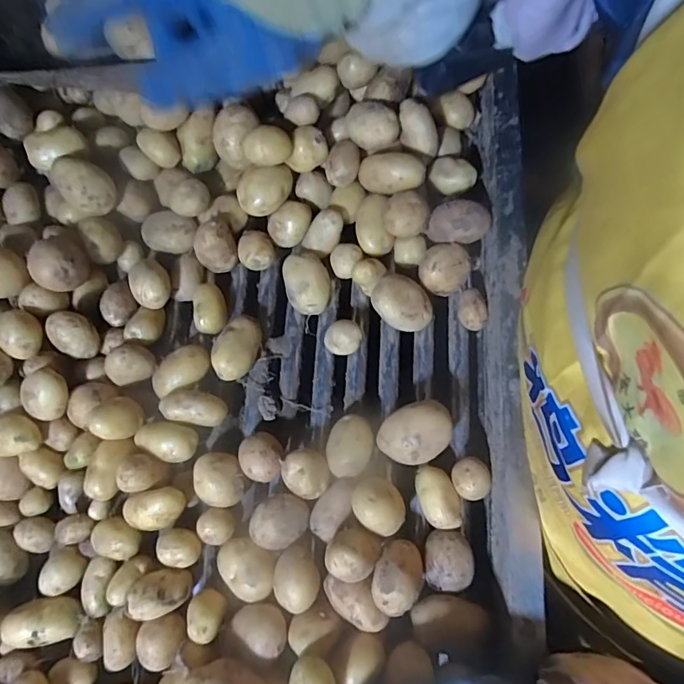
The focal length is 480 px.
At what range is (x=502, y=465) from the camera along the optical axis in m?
0.367

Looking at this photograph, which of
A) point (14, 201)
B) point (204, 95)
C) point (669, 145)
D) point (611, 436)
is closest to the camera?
point (669, 145)

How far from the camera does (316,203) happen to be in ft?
1.538

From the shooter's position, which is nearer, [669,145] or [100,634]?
[669,145]

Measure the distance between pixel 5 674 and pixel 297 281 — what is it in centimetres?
38.4

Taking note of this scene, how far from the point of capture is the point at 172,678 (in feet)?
1.139

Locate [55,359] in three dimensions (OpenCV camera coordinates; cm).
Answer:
(-25.0, 1.5, 42.0)

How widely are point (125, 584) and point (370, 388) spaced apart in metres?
0.255

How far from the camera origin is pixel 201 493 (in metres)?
0.398

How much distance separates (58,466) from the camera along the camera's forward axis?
415 mm

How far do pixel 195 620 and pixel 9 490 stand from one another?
0.198 meters

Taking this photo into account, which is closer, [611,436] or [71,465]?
[611,436]

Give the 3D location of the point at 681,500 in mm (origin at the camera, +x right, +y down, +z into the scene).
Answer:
(120, 56, 169)

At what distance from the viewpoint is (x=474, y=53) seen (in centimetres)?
31.8

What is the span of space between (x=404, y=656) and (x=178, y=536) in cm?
19.6

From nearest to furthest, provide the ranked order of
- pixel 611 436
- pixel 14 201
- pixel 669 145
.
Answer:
pixel 669 145 < pixel 611 436 < pixel 14 201

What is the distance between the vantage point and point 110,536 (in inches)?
15.38

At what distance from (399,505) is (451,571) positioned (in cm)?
6.0

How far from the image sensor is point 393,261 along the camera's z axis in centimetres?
45.5

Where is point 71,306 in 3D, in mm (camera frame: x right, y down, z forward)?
(-251, -34, 446)

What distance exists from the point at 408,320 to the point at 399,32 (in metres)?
0.217

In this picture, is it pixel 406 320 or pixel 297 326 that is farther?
pixel 297 326

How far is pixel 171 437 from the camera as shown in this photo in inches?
15.74
